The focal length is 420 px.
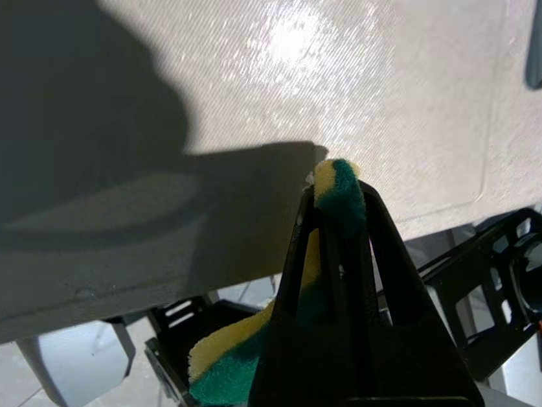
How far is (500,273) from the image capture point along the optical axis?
0.51 metres

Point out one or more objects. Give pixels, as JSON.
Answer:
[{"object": "sponge", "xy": [224, 363]}]

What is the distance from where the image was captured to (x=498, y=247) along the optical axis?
0.50 metres

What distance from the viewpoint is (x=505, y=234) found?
50.7cm

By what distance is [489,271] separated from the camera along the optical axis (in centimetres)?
49.7

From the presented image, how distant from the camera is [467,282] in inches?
18.87

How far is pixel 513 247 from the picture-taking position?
507 mm
